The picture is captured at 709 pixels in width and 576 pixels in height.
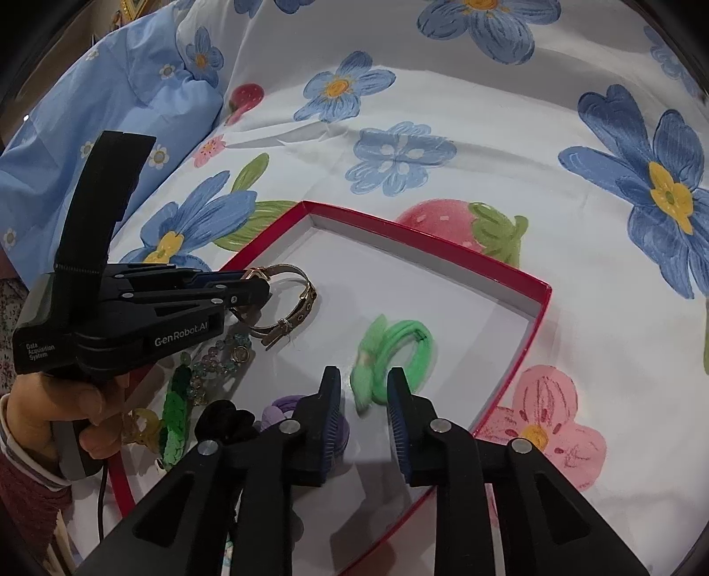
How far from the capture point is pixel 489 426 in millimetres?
112

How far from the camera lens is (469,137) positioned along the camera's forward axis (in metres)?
0.210

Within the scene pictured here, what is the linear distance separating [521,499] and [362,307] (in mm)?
142

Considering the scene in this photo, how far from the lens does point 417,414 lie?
0.086 metres

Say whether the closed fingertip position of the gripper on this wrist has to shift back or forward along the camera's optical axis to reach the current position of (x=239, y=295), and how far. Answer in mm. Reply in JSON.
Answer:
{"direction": "forward", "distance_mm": 36}

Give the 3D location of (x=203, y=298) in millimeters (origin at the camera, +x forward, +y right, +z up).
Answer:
(131, -85, 3)

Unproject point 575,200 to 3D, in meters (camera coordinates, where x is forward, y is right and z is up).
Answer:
(0.154, 0.169, 0.081)

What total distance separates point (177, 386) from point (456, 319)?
0.186m

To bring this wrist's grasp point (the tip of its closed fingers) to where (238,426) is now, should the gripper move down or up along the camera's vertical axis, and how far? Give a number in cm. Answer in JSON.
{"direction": "down", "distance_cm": 2.7}

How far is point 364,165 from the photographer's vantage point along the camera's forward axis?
258mm

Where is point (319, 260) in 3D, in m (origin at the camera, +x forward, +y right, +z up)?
(0.210, -0.032, 0.034)

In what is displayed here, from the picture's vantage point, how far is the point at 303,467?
6.2 cm

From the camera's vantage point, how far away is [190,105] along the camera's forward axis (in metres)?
0.370

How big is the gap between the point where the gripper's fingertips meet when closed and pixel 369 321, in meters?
0.046

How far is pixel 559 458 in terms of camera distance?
9.0 centimetres

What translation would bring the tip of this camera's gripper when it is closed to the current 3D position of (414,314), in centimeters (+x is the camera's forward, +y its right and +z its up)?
(3.1, 3.1, 3.1)

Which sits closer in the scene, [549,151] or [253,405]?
[253,405]

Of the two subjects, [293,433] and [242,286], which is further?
[242,286]

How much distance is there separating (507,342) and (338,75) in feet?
1.273

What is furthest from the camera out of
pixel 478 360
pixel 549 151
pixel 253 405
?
pixel 549 151

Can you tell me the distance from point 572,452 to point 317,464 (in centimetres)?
12.3

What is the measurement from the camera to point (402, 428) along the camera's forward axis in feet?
0.268

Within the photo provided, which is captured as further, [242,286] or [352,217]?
[352,217]

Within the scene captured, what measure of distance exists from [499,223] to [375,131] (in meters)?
0.178

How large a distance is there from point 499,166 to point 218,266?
26.8 cm

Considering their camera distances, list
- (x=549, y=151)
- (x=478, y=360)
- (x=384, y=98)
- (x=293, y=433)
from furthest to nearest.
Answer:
(x=384, y=98), (x=549, y=151), (x=478, y=360), (x=293, y=433)

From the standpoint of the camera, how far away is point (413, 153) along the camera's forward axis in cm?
23.2
